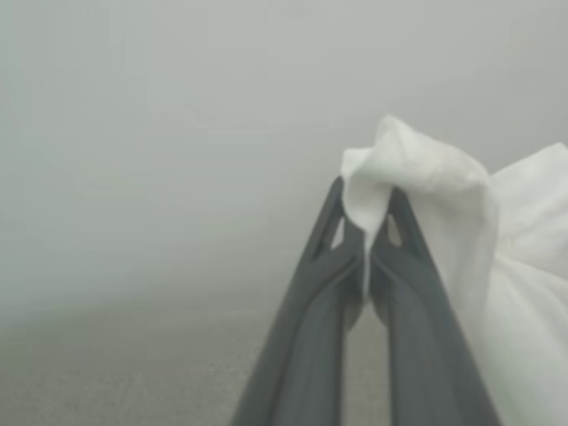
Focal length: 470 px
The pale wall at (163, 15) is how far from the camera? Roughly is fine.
48 cm
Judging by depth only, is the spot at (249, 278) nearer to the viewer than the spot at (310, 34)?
no
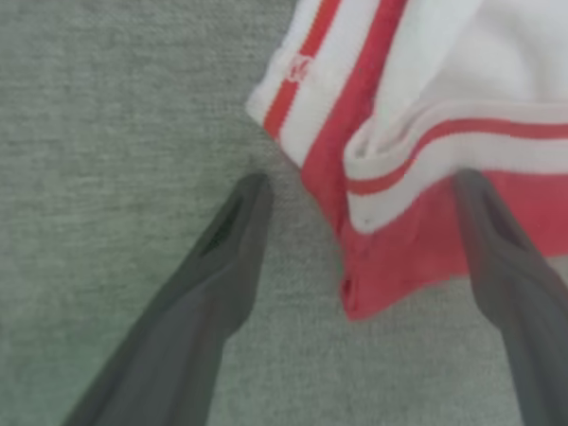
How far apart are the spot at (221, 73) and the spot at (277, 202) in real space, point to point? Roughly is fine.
3 cm
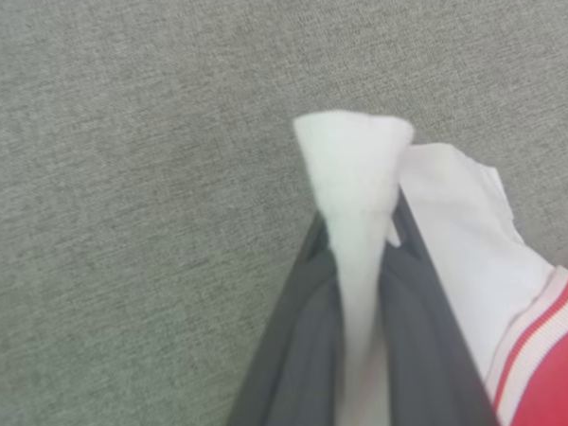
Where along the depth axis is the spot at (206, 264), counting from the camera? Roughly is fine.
17 cm
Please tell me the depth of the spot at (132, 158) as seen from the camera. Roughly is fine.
17 cm
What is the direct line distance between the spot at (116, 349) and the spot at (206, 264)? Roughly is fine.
4 cm
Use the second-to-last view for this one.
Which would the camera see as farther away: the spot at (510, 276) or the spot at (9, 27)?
the spot at (9, 27)
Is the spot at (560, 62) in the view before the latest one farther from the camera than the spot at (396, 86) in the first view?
no
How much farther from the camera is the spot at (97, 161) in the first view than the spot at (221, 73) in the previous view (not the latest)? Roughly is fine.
48 cm
